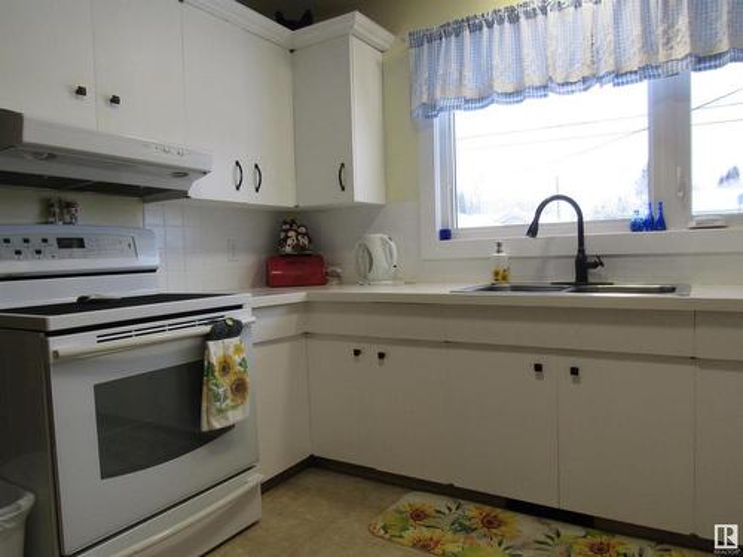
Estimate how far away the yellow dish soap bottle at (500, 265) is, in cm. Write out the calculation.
Edges: (500, 241), (500, 283)
Physical span ≈ 18.5 cm
Span in pixels = 283 - 241 = 42 px
Focal length ≈ 530 px
Depth = focal length * physical span / span in pixels = 530 * 18.5 / 42 = 233.5 cm
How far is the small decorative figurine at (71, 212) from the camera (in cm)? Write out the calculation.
Edges: (71, 200), (71, 224)
Physical span ≈ 8.8 cm
Span in pixels = 224 - 200 = 24 px
Depth = focal length * physical span / span in pixels = 530 * 8.8 / 24 = 194.3 cm
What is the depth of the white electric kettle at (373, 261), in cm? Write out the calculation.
Edges: (376, 233), (376, 282)
Physical span ≈ 23.6 cm
Span in pixels = 282 - 233 = 49 px
Depth = focal length * physical span / span in pixels = 530 * 23.6 / 49 = 255.3 cm
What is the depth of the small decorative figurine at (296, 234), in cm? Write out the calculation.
Edges: (294, 218), (294, 253)
Physical span ≈ 18.6 cm
Span in pixels = 253 - 218 = 35 px
Depth = focal length * physical span / span in pixels = 530 * 18.6 / 35 = 281.7 cm
